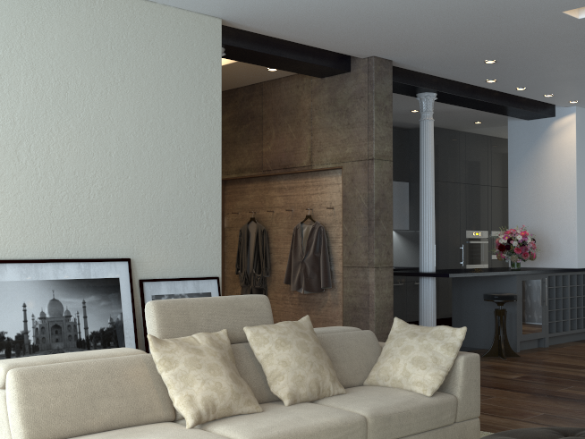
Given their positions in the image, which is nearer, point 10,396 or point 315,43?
point 10,396

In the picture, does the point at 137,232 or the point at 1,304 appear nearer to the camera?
the point at 1,304

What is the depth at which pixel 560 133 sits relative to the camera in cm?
1020

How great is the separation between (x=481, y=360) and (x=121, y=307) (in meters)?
4.44

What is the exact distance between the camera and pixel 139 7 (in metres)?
5.70

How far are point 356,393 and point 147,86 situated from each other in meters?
2.72

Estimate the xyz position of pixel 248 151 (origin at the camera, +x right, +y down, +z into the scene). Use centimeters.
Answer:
(-49, -75, 874)

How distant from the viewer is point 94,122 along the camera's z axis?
214 inches

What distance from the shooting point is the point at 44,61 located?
5.20m

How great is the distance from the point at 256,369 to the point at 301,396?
28 cm

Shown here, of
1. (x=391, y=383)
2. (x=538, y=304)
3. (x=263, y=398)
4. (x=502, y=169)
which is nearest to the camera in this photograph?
(x=263, y=398)

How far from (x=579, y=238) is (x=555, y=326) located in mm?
1211

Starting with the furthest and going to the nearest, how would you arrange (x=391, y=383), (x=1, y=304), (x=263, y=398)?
(x=1, y=304), (x=391, y=383), (x=263, y=398)

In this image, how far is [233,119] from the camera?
893 cm

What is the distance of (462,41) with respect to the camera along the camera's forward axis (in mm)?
6892

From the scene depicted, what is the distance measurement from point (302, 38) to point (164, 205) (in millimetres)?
2038

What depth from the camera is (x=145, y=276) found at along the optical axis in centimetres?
567

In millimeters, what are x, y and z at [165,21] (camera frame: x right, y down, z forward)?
(-935, -1451, 5849)

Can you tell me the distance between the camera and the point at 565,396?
6.39 meters

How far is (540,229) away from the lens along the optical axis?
10.4 meters

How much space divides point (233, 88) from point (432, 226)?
2701 millimetres

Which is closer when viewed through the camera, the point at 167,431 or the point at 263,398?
the point at 167,431

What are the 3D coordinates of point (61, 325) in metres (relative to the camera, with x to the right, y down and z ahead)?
(-1.50, 0.68, 5.13)
